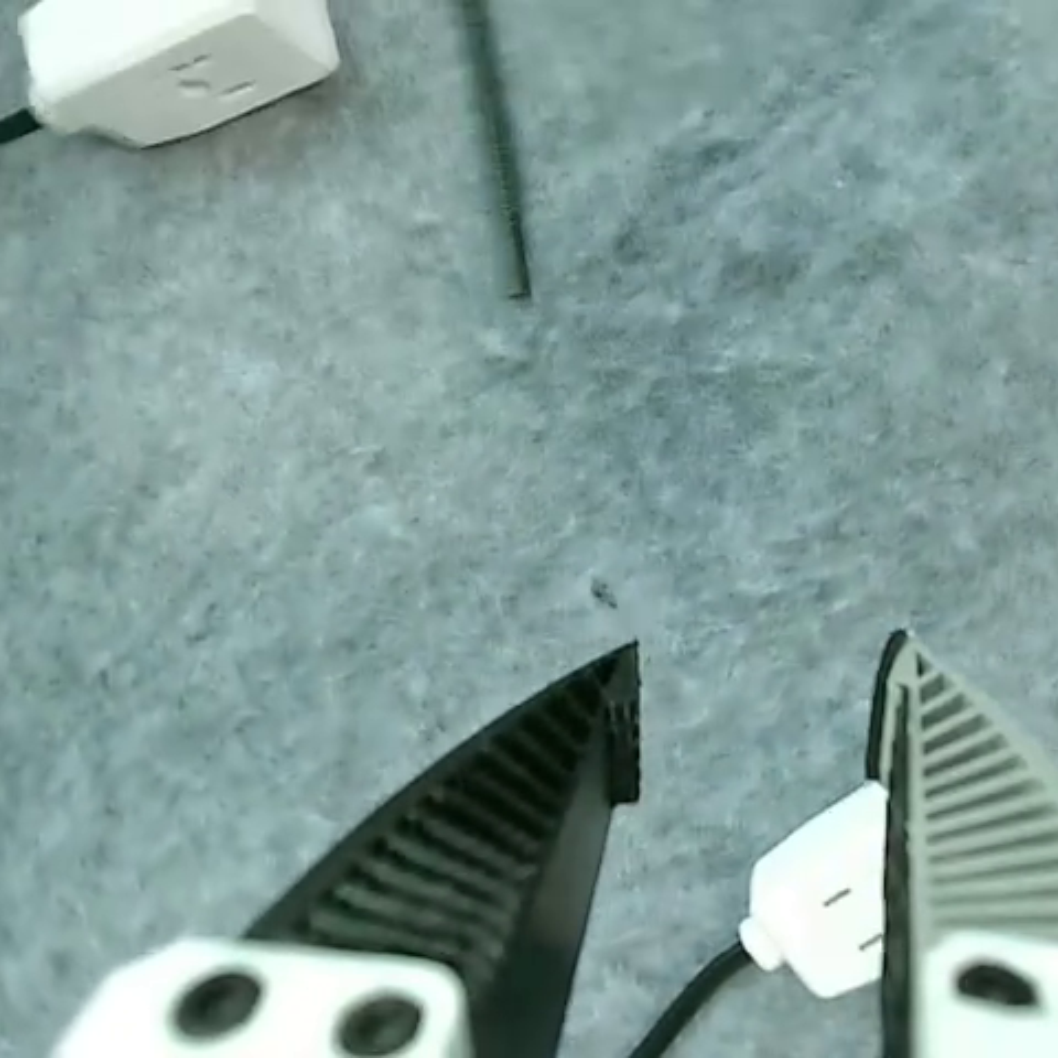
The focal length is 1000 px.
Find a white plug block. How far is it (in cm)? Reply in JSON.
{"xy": [131, 71], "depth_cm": 17.3}
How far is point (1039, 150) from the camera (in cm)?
18.1
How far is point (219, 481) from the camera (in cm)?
20.6
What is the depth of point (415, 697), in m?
0.21
